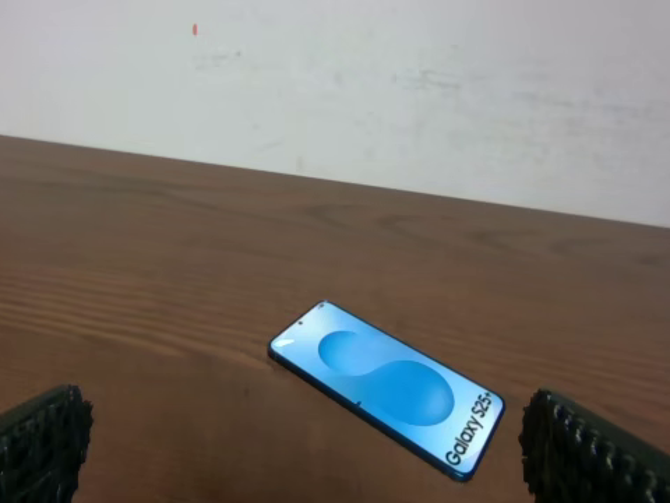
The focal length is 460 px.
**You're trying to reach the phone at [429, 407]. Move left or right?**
right

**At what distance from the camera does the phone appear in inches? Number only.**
11.6

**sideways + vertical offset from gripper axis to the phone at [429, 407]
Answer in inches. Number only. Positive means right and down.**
3.1, 5.9

